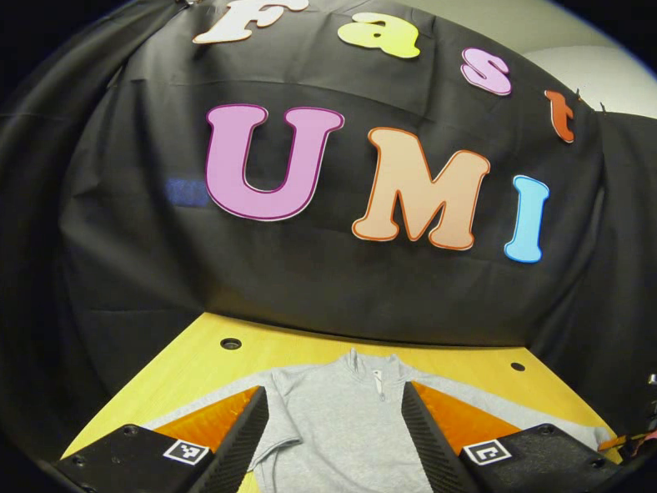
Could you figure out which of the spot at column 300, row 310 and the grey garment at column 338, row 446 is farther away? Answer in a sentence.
Between the grey garment at column 338, row 446 and the spot at column 300, row 310, the one that lies farther from the camera is the spot at column 300, row 310.
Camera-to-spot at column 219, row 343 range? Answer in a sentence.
The spot at column 219, row 343 has a depth from the camera of 58.3 cm.
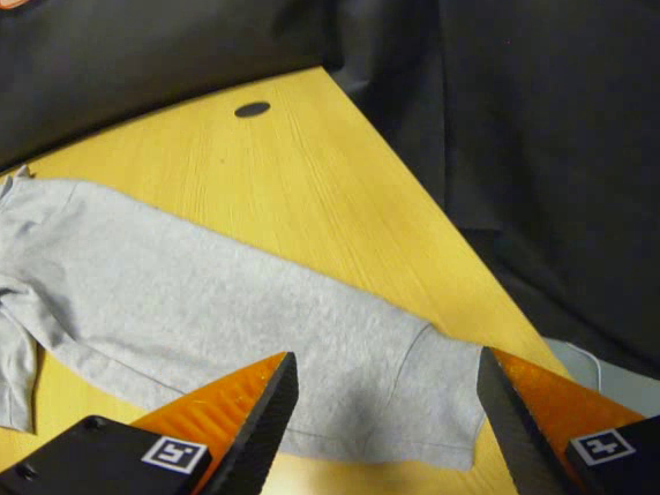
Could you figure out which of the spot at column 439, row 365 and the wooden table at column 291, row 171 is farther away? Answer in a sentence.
Between the wooden table at column 291, row 171 and the spot at column 439, row 365, the one that lies farther from the camera is the wooden table at column 291, row 171.
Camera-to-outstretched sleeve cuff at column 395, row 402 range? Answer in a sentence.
The outstretched sleeve cuff at column 395, row 402 has a depth from the camera of 19.9 cm.
